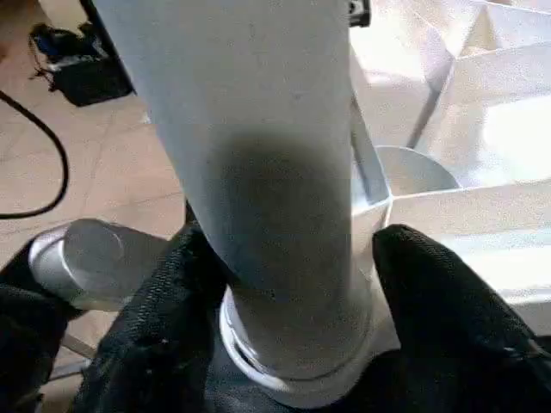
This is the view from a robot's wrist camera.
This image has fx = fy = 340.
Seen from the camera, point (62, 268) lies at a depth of 12.7 inches.
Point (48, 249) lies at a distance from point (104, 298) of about 2.8 inches.
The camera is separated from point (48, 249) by 13.0 inches.
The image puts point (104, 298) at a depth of 13.6 inches.
